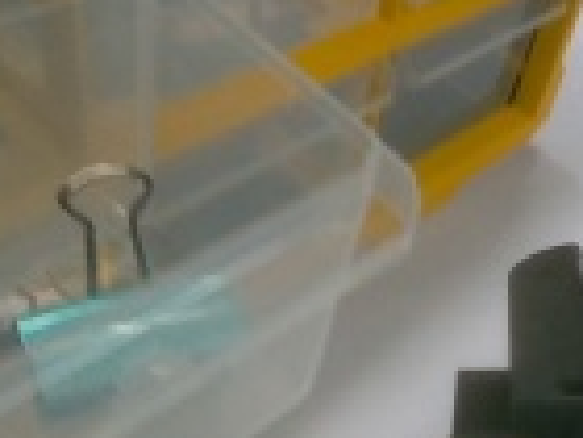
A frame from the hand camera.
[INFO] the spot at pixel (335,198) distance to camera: 15 cm
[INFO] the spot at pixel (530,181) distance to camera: 46 cm
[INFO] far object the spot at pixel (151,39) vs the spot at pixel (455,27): the spot at pixel (455,27)
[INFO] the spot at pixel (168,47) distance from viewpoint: 20 cm
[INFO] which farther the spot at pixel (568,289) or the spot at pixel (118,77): the spot at pixel (118,77)
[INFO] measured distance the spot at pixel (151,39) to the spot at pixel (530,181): 30 cm
